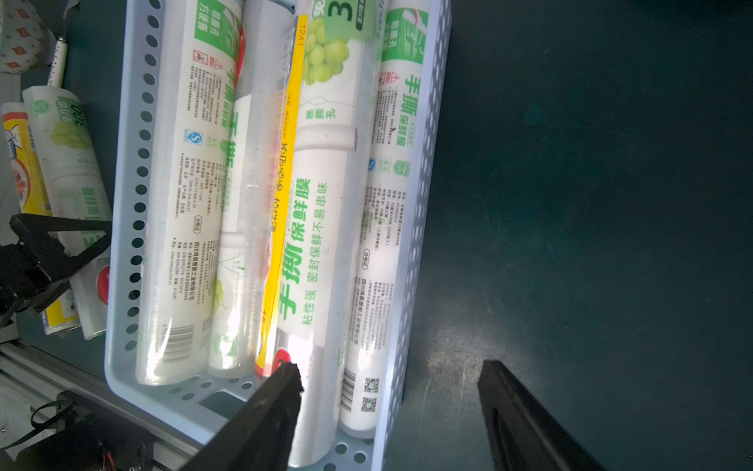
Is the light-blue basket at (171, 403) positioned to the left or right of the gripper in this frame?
Left, no doubt.
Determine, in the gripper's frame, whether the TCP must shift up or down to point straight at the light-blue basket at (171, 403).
Go down.
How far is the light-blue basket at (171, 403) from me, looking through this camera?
8.2 in, roughly.
